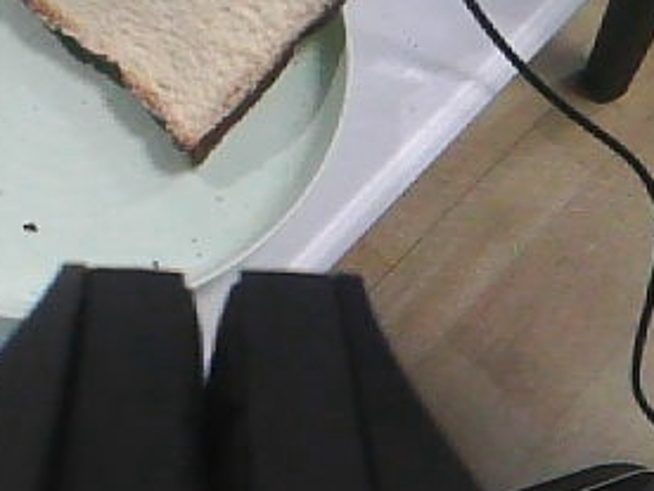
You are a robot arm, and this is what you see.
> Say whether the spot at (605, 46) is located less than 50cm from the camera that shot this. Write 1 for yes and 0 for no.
0
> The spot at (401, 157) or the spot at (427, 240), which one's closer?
Closer: the spot at (401, 157)
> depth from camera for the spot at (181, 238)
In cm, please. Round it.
About 37cm.
